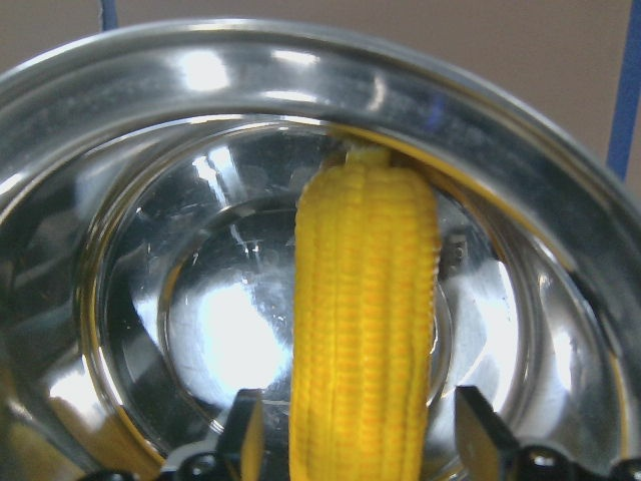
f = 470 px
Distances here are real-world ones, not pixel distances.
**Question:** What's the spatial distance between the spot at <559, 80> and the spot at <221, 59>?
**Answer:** The distance is about 173 mm.

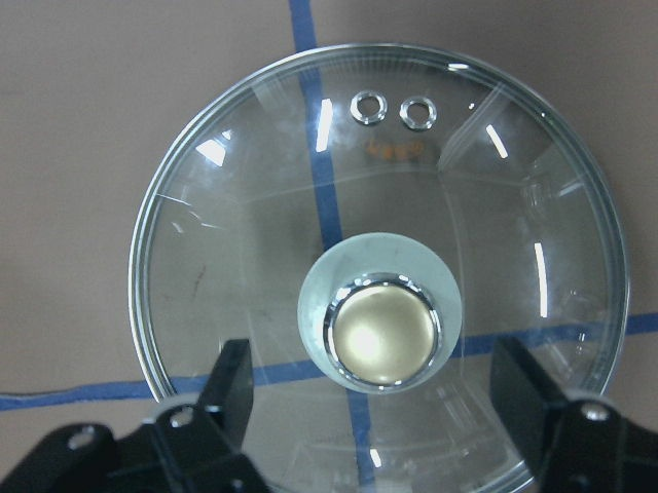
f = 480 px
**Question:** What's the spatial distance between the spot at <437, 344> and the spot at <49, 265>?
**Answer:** The distance is about 195 mm.

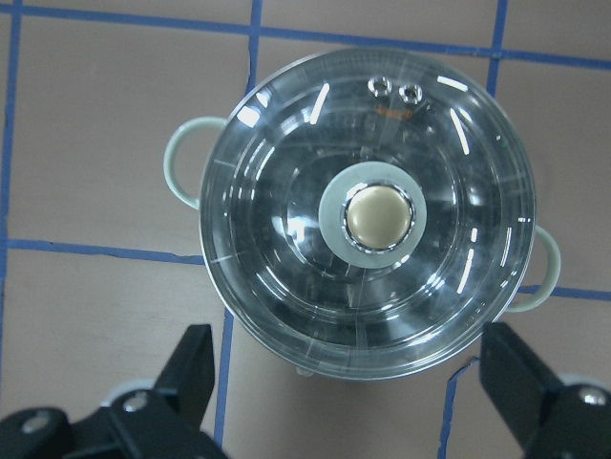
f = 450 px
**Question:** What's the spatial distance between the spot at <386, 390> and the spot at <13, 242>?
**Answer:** The distance is about 416 mm.

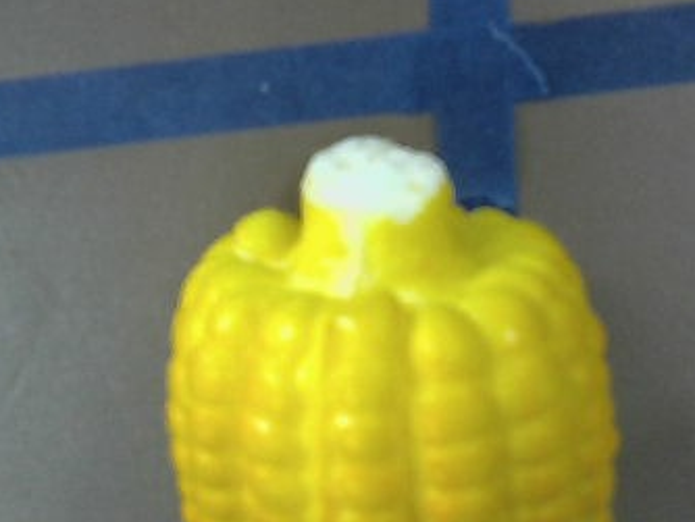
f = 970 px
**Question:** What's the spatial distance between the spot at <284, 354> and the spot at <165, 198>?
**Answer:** The distance is about 41 mm.

